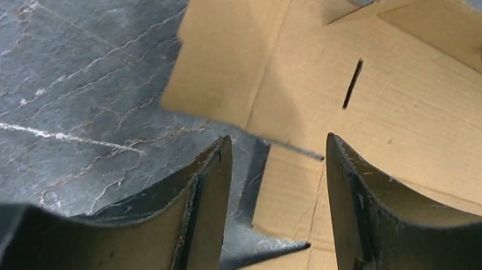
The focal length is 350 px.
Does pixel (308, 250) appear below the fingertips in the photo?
yes
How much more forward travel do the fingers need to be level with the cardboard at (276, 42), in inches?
2.6 in
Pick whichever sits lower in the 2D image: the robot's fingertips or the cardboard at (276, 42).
the robot's fingertips
